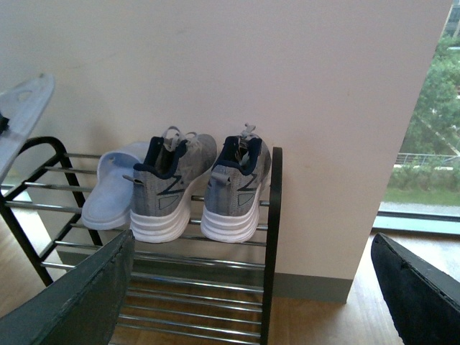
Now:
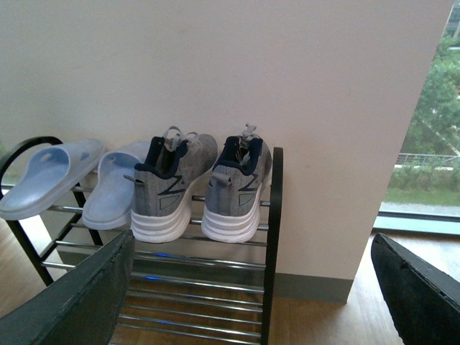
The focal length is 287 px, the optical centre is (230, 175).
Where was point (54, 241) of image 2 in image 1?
[54, 242]
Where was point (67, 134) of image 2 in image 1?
[67, 134]
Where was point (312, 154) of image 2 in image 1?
[311, 154]
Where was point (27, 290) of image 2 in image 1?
[27, 290]
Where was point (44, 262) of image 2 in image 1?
[43, 262]
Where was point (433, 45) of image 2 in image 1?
[432, 45]
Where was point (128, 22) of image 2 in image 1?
[127, 22]
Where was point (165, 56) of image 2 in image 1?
[164, 56]
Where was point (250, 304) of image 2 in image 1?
[250, 304]
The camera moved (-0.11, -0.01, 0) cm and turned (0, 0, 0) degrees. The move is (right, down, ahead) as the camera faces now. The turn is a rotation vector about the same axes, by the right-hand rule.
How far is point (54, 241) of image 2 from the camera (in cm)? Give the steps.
In image 1: (54, 242)
Lens distortion: small
Without the rotation = (54, 242) rotated by (0, 0, 0) degrees = (54, 242)
Disparity in y = 242 − 241 = 1 px, too small to triangulate
Depth ≈ 72.6 cm
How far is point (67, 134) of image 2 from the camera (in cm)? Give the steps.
In image 1: (67, 134)
Lens distortion: small
Without the rotation = (67, 134) rotated by (0, 0, 0) degrees = (67, 134)
Disparity in x = 67 − 67 = 0 px, too small to triangulate
Depth ≈ 65.0 cm
